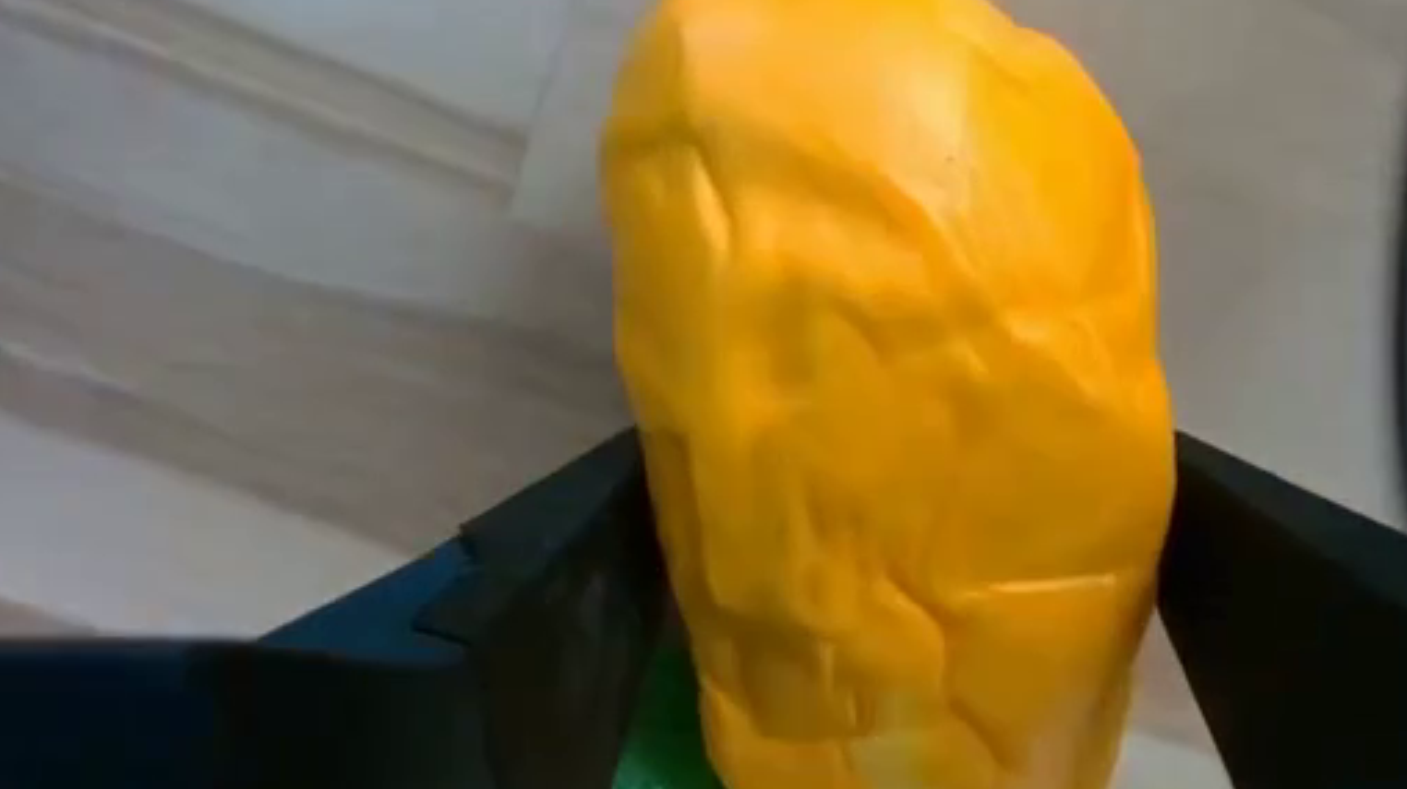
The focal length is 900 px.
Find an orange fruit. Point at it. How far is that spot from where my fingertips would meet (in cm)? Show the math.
Where the fingertips would meet: pixel (922, 469), depth ≈ 11.0 cm
Orange fruit: pixel (890, 364), depth ≈ 7.5 cm
Ahead = object depth - fingertip depth = 7.5 - 11.0 = -3.5 cm
Right of the fingertips ≈ -0.6 cm
Down from the fingertips ≈ -1.5 cm
Distance = sqrt(ahead^2 + right^2 + down^2) = sqrt((-3.5)^2 + (-0.6)^2 + (-1.5)^2) = 3.9 cm
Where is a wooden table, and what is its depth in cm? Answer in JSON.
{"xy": [256, 222], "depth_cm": 12.4}
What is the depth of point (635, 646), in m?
0.09
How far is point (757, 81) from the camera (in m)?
0.07
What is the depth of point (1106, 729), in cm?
9.0
